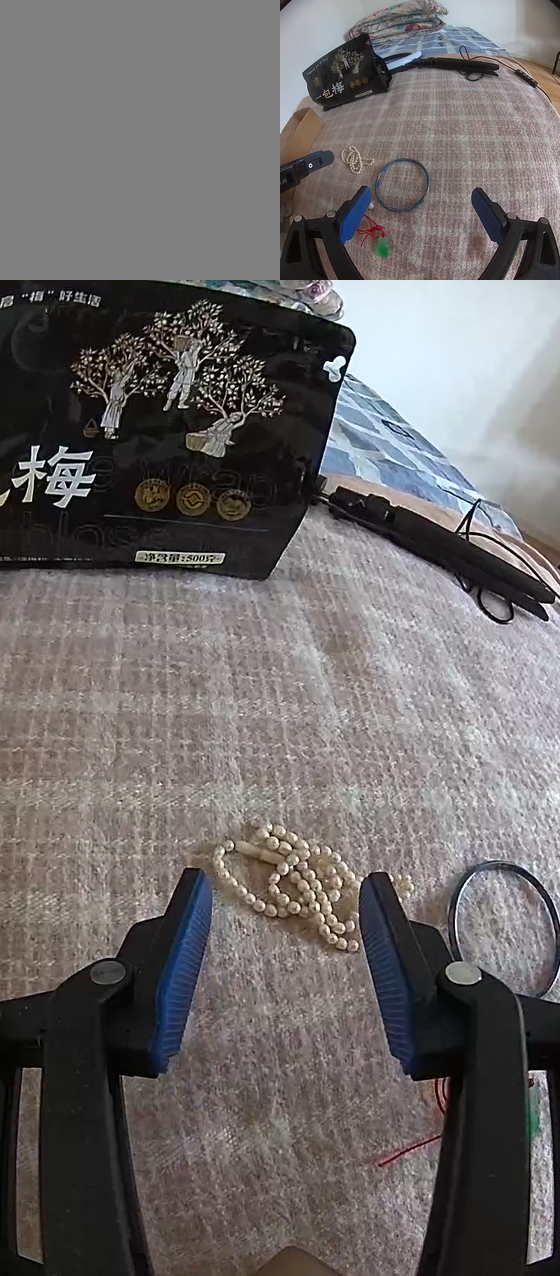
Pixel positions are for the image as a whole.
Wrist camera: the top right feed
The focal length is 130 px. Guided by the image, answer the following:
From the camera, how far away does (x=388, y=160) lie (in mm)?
179

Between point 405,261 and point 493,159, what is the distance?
162mm

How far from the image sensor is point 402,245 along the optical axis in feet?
0.37

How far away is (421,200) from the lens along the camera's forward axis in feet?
0.45

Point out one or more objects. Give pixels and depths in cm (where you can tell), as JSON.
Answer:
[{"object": "green jade pendant", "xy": [382, 247], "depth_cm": 11.0}, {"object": "small pearl earring", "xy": [371, 206]}, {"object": "blue bangle", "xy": [403, 185]}]

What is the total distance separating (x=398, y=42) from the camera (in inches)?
27.58

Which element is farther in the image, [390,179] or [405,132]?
[405,132]

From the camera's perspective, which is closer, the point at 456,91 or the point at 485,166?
the point at 485,166

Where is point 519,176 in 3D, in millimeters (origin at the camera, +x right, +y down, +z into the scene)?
(124, 43, 126)

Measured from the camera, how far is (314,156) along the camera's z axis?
0.12 metres

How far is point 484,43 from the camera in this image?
48.8 cm

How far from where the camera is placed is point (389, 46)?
66.1cm

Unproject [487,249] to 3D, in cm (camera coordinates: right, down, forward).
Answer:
(7.2, 11.5, 9.0)

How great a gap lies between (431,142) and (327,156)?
14.3 centimetres

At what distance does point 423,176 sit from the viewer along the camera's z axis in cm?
15.6

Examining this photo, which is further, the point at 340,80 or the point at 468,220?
the point at 340,80

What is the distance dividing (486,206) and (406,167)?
11.2 centimetres

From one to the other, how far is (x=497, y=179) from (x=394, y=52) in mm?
582
